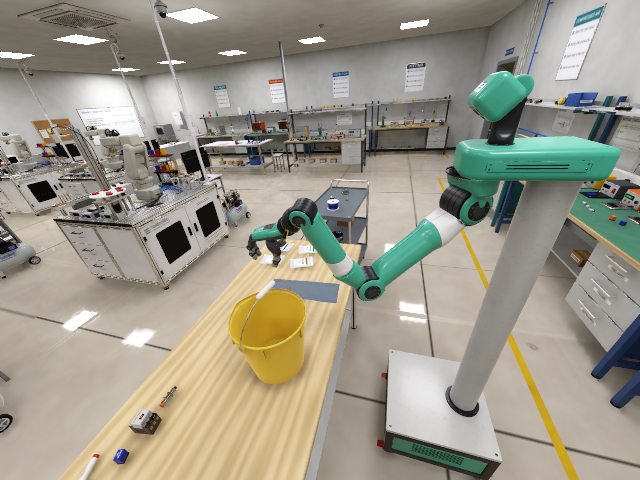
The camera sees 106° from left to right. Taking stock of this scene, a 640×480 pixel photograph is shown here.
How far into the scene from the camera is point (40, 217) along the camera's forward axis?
16.948 feet

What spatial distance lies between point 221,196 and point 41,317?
11.531 ft

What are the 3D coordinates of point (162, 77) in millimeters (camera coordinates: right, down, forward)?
(-5904, -6092, 9074)

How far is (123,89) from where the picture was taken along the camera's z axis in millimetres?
8760

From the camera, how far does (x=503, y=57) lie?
5238mm

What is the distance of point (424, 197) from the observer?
14.837ft

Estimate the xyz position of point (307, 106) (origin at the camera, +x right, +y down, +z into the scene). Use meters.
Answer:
(-0.425, -4.540, 8.232)

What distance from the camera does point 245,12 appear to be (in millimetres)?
3836

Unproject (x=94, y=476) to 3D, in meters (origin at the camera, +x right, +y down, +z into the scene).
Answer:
(-0.674, 0.707, 0.724)

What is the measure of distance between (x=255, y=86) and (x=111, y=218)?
785.8 cm

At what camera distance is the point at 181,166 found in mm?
8722

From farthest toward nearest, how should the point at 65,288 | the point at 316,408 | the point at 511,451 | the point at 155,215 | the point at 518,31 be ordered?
1. the point at 518,31
2. the point at 65,288
3. the point at 155,215
4. the point at 511,451
5. the point at 316,408

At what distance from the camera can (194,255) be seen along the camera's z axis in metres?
3.06

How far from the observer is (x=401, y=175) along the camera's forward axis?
228.68 inches

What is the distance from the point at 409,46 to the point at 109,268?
852.4 cm

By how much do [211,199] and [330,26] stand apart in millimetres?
4548

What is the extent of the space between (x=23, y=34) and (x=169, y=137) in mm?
6119

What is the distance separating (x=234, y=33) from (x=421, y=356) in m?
6.42

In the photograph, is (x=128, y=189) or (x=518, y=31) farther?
(x=518, y=31)

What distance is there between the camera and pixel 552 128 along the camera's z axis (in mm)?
3405

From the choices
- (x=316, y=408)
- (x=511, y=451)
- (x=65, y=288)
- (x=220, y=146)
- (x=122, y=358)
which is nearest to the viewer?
(x=316, y=408)

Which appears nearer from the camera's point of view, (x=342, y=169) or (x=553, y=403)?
(x=553, y=403)
